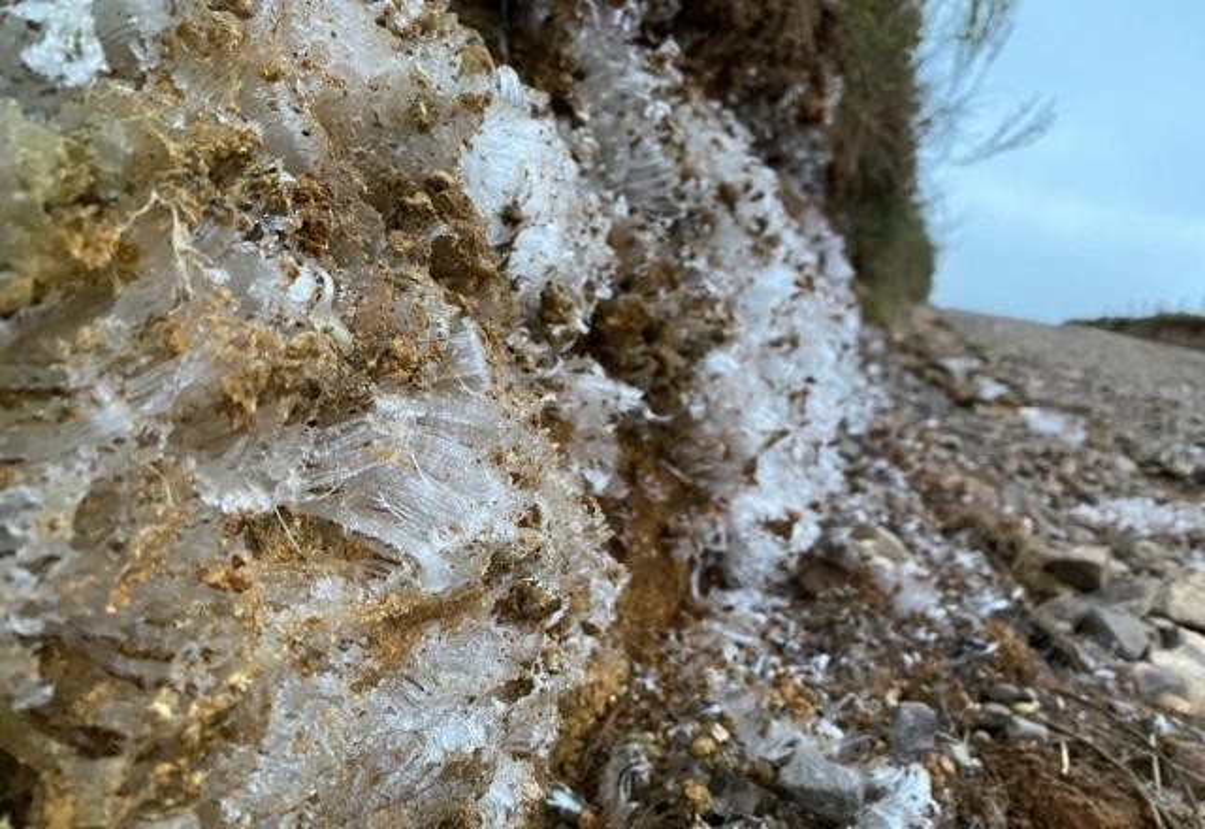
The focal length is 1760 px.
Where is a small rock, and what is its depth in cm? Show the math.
Location: (821, 786)
Opposite edges: (786, 765), (861, 807)
Apparent size = √((861 - 786)² + (807 - 765)²) = 86 px
True size ≈ 4.5 cm
Distance from the camera = focal length × true size / apparent size = 1760 × 4.5 / 86 = 92.1 cm
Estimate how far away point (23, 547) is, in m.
0.624
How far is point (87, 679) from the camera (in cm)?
64.1
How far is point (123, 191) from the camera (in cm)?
66.4
